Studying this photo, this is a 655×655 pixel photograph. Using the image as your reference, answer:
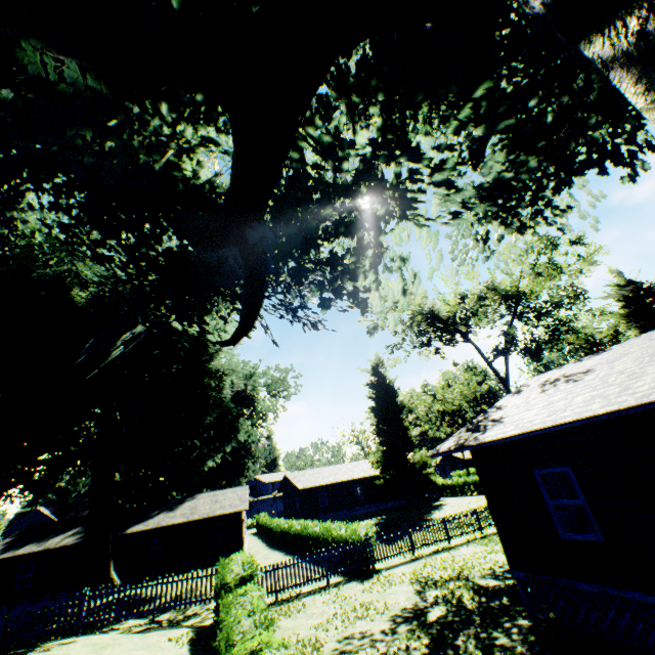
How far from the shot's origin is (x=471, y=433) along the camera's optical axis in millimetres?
10430

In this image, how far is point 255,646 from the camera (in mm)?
6672

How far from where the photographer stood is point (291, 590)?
622 inches

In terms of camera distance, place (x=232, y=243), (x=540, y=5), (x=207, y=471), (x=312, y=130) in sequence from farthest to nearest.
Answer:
1. (x=207, y=471)
2. (x=312, y=130)
3. (x=232, y=243)
4. (x=540, y=5)

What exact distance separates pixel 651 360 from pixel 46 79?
12.1 metres

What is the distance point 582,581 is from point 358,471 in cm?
3989

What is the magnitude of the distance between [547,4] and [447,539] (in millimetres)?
22499

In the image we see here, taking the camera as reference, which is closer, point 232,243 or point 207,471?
point 232,243

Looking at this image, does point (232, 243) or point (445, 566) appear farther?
point (445, 566)

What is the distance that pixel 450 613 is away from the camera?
33.1 feet

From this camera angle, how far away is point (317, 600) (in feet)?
44.7

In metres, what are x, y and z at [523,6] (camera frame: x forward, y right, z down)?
(2.66, 1.59, -2.60)

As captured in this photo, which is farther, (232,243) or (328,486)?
(328,486)

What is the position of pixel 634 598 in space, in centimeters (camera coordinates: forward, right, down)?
(677, 634, 560)

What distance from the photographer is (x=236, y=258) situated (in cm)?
1113

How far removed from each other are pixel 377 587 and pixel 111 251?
50.3 ft

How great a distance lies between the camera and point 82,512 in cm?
7844

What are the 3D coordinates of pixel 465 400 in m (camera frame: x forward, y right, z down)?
(69.12, 29.05, 15.45)

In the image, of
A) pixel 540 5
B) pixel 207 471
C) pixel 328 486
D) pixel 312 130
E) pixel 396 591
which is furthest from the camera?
pixel 207 471

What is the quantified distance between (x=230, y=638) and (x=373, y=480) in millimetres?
41166

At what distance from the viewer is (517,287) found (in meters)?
24.9

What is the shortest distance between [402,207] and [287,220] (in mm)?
3350

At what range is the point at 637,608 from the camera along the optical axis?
6887 millimetres
